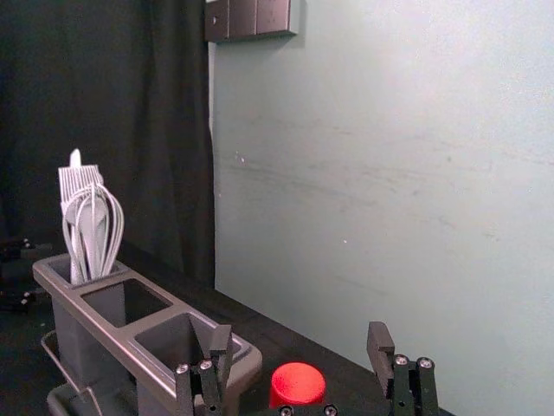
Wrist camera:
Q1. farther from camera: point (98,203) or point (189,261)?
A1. point (189,261)

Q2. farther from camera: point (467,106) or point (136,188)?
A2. point (136,188)

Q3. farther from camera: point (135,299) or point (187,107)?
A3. point (187,107)

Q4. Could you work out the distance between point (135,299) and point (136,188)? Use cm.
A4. roughly 66.8 centimetres

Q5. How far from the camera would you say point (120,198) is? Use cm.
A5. roughly 88.4 centimetres

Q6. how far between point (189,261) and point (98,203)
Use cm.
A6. roughly 73.1 centimetres

